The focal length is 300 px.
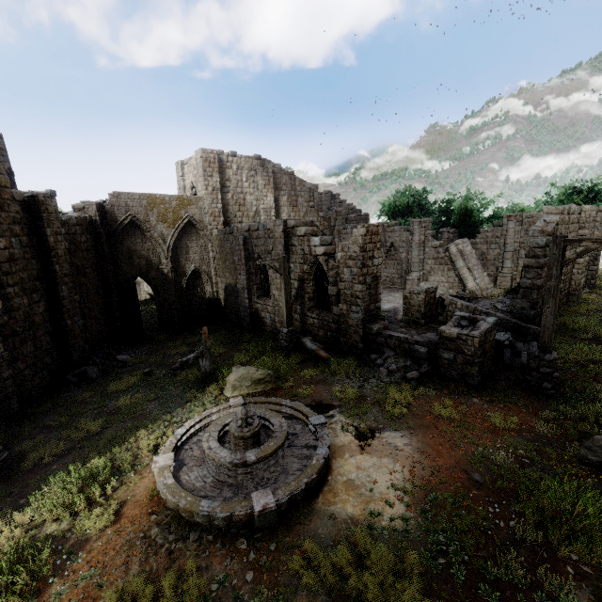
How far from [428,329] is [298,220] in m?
8.96

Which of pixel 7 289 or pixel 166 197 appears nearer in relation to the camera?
pixel 7 289

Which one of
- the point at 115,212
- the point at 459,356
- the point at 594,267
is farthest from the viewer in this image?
the point at 594,267

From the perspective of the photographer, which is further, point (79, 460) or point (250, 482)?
point (79, 460)

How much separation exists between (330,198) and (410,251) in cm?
1696

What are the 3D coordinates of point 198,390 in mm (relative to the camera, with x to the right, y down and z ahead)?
(-4034, 3518, 11789)

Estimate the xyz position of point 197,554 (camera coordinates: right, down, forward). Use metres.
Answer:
(-1.83, 4.47, 5.31)

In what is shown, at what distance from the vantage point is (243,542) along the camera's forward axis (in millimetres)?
5426

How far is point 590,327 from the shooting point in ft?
45.4

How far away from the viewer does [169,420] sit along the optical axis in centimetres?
981

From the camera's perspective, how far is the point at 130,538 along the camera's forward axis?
5.74 m

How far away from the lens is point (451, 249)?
2339 centimetres

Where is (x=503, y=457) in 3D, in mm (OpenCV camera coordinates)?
(4677, 3614, 6945)

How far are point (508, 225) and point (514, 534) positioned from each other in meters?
25.4

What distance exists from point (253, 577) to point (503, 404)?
8.01 meters

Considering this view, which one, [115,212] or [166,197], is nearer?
[115,212]

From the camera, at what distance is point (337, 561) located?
504 centimetres

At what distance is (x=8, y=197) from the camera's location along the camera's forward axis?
12055 mm

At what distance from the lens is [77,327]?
1523cm

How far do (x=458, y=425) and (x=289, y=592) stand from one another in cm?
573

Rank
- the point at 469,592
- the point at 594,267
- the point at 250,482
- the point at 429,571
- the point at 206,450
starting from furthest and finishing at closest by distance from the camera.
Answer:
the point at 594,267
the point at 206,450
the point at 250,482
the point at 429,571
the point at 469,592

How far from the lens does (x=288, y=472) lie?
662cm

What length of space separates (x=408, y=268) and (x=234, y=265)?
15.4 m
